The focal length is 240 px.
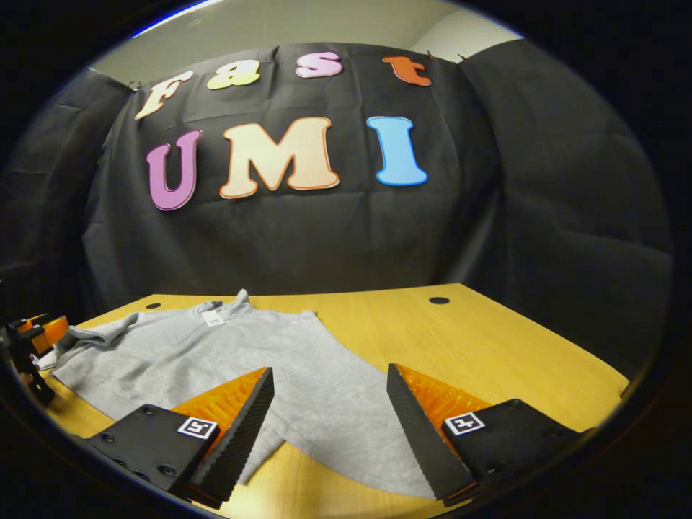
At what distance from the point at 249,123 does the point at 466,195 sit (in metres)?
0.77

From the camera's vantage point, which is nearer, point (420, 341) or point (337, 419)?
point (337, 419)

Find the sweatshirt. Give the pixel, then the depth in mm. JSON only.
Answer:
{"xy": [192, 357], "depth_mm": 284}

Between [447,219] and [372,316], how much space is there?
42.9 centimetres

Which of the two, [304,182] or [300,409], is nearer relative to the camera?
[300,409]

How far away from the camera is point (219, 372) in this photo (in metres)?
0.27

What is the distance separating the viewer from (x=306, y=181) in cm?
63.3

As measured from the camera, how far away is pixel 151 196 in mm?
600

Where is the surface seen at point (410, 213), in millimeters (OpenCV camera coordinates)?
(194, -158, 661)

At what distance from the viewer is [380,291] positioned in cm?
66.2

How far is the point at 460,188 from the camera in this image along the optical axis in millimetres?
661

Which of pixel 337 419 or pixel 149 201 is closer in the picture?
pixel 337 419

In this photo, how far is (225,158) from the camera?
603 millimetres

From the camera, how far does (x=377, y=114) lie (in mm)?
616

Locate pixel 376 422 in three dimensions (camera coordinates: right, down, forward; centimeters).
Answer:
(3.7, 19.6, 18.7)

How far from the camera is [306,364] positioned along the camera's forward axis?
305 millimetres

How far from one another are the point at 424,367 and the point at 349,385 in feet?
0.39

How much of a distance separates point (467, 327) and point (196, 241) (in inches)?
31.85
